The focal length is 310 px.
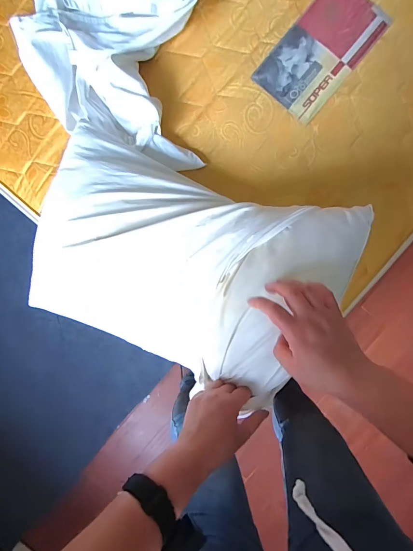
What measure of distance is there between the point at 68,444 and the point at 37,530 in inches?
13.97

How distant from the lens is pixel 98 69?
65.0 centimetres

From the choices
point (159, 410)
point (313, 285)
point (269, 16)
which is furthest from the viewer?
point (159, 410)

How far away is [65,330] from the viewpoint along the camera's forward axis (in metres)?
1.198

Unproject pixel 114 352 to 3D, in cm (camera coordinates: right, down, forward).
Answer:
(-36.7, 30.8, 122.4)

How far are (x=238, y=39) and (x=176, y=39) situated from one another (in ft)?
0.461

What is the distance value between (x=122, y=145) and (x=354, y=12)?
1.953ft

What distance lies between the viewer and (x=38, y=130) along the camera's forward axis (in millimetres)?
696

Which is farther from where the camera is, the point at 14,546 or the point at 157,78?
the point at 14,546

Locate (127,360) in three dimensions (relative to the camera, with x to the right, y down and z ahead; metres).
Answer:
(-0.318, 0.343, 1.233)

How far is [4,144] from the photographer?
0.704 metres

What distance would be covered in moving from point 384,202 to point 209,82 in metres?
0.485

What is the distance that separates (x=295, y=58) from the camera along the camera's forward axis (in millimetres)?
686

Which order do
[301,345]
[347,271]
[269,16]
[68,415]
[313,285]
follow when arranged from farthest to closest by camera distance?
[68,415] > [269,16] > [347,271] > [313,285] > [301,345]

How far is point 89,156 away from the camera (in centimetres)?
61.2

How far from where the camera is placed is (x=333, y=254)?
44.4cm

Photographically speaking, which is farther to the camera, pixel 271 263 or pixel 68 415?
pixel 68 415

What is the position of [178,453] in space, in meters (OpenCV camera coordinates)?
(-0.035, 0.221, 0.380)

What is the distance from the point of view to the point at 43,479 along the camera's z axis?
1384 mm

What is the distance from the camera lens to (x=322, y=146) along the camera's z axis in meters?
0.691

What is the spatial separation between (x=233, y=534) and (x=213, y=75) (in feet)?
2.872

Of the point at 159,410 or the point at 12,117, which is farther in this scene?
the point at 159,410

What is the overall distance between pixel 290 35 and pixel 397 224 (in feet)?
1.608
